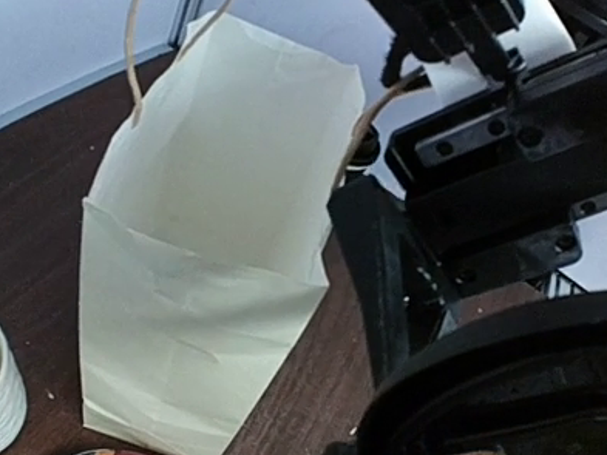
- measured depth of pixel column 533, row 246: 0.17 m
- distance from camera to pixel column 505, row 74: 0.15 m
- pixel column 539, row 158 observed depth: 0.15 m
